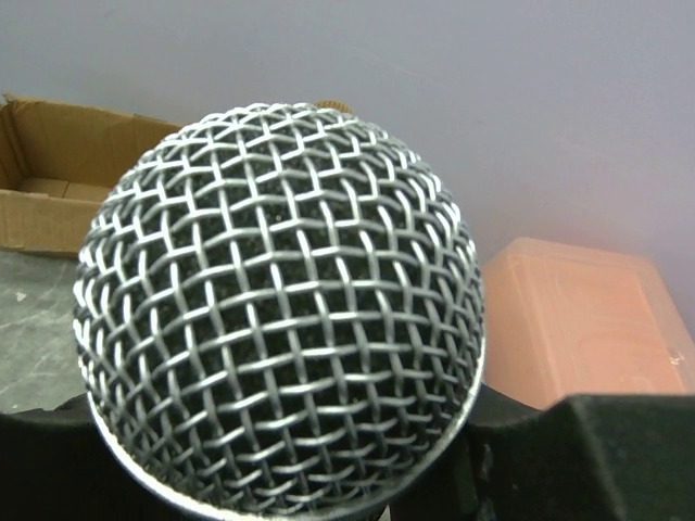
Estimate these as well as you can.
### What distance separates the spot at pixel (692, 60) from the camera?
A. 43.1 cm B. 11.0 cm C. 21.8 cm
A. 43.1 cm

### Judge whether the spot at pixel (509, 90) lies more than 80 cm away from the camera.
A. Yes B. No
B. No

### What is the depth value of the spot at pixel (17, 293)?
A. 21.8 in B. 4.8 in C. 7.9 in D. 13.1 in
A. 21.8 in

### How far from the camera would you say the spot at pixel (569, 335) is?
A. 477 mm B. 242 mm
A. 477 mm

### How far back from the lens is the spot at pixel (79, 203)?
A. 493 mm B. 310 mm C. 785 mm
A. 493 mm

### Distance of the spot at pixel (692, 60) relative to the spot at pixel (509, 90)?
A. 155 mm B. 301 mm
A. 155 mm

